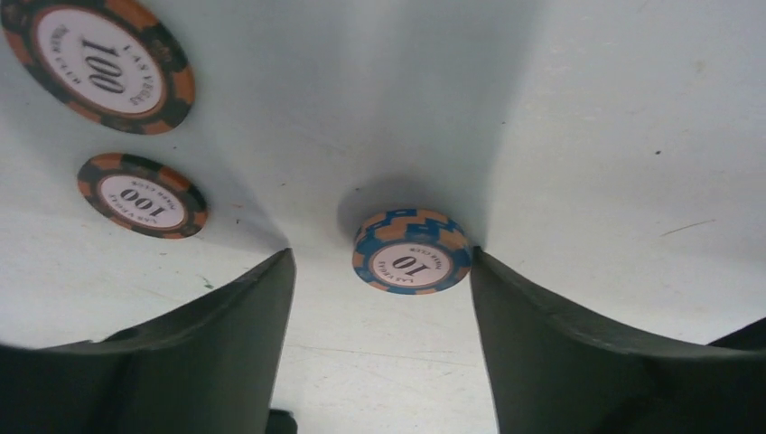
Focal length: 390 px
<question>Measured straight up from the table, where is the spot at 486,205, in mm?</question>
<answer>0mm</answer>
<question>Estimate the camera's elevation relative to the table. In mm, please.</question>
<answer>85mm</answer>
